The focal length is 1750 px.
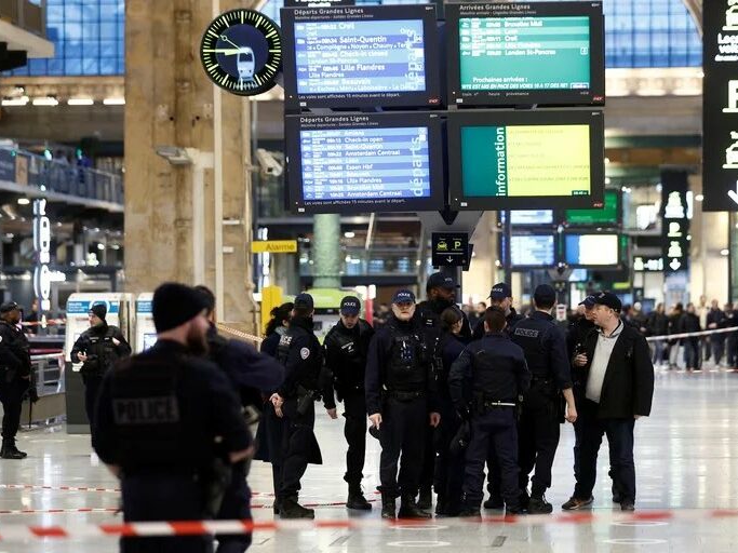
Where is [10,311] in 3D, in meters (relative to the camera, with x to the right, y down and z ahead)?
(-4.09, 0.40, 20.03)

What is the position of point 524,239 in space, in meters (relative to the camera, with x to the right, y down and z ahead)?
(4.30, -1.03, 48.41)

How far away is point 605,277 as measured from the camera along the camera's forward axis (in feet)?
209

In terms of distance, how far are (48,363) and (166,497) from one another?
23996 millimetres

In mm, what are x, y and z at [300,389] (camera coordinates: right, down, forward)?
(-510, 845, 13137)

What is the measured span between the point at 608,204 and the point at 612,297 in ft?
119

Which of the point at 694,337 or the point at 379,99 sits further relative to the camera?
the point at 694,337

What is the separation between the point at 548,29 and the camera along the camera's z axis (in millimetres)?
16083

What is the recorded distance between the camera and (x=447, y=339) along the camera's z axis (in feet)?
44.3

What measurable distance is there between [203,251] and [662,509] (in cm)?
980

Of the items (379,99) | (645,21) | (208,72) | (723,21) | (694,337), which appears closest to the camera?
(379,99)

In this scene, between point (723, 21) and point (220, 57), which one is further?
point (723, 21)

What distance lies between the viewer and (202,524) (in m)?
6.49

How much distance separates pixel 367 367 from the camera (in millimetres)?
12954

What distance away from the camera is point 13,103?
45.5 metres

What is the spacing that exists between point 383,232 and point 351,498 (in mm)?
52033

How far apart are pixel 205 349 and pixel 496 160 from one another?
9.16 metres

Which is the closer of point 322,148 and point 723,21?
point 322,148

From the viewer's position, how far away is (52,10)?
6421 cm

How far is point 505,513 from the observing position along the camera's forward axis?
1353 centimetres

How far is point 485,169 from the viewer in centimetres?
1588

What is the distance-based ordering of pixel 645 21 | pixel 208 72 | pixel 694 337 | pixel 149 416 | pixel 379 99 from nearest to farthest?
1. pixel 149 416
2. pixel 379 99
3. pixel 208 72
4. pixel 694 337
5. pixel 645 21

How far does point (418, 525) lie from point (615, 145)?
4190cm
